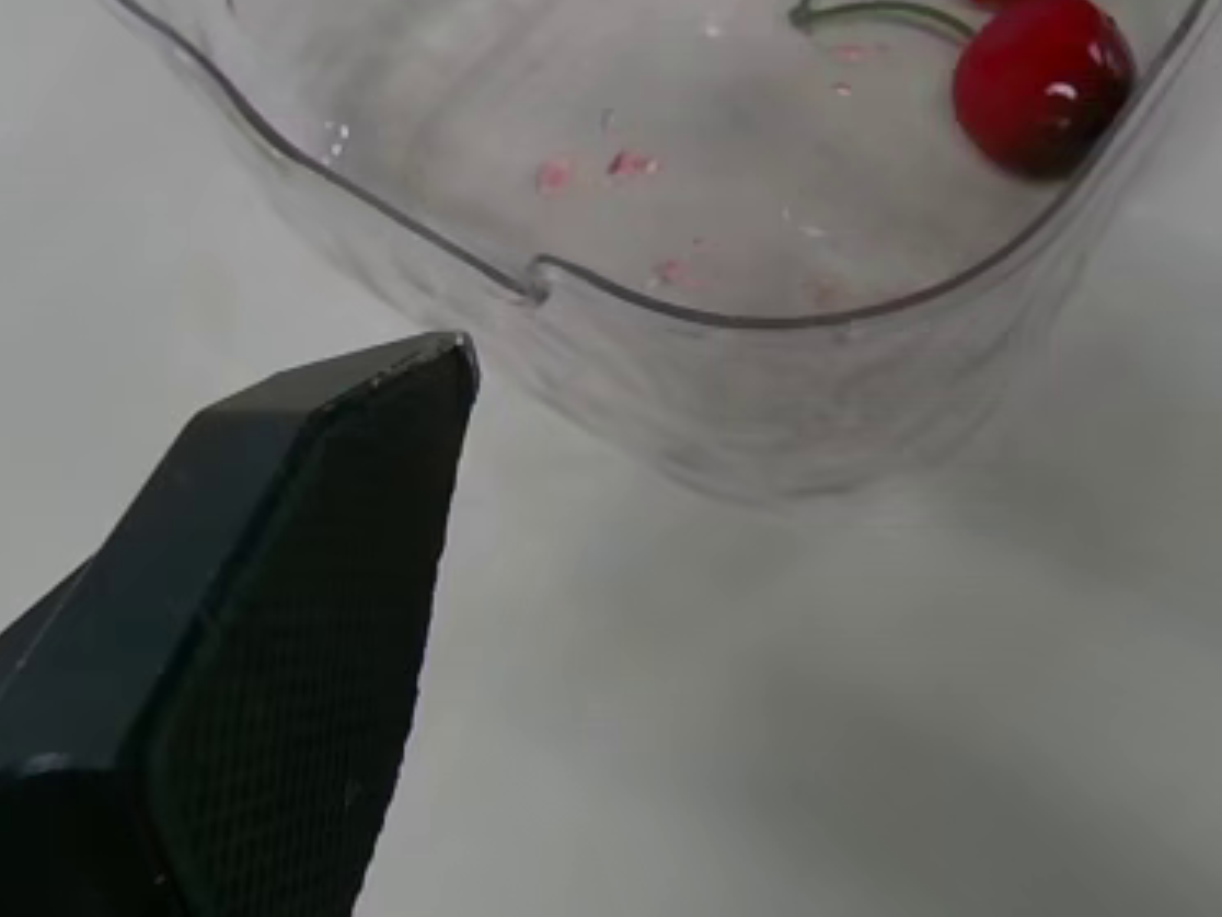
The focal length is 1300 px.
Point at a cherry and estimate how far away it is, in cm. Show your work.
Location: (1042, 80)
Edge pixels: (978, 147), (1108, 17)
Apparent size = √((1108 − 978)² + (147 − 17)²) = 184 px
True size ≈ 3.1 cm
Depth = focal length × true size / apparent size = 1300 × 3.1 / 184 = 21.9 cm
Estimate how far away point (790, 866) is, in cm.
17.9
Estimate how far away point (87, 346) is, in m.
0.225
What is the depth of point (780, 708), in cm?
19.1
